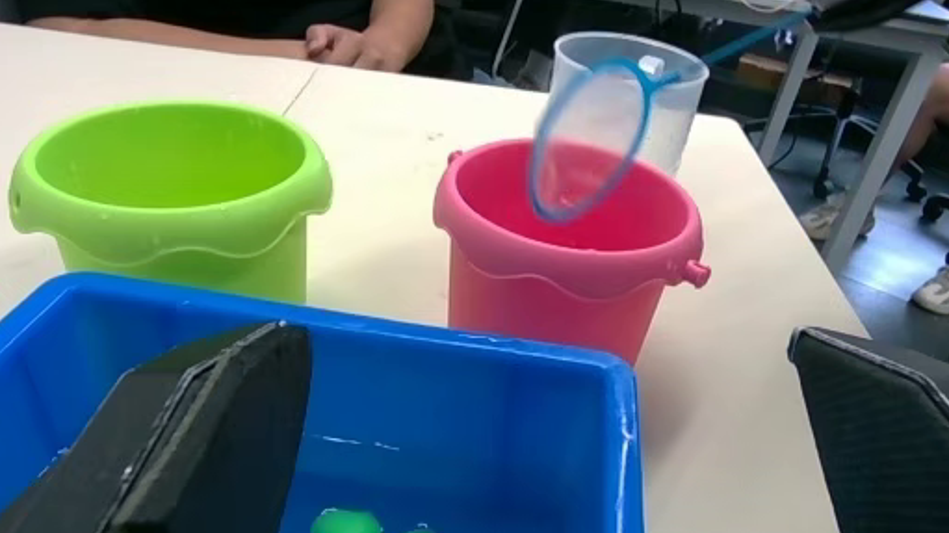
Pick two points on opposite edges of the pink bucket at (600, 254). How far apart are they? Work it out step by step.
Real size ~ 10.5 cm
Opposite edges: (438, 223), (707, 275)
Size in the image = sqrt((707 - 438)**2 + (275 - 223)**2) = 274 px
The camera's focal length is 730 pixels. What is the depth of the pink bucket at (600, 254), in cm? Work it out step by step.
Distance from the camera = focal length * real size / size in the image = 730 * 10.5 / 274 = 28.0 cm
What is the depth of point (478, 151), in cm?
31.4
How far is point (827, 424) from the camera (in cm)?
9.0
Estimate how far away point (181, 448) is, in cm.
6.1
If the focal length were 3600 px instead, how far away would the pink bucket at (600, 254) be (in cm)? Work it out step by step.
Distance from the camera = focal length * real size / size in the image = 3600 * 10.5 / 274 = 138.0 cm
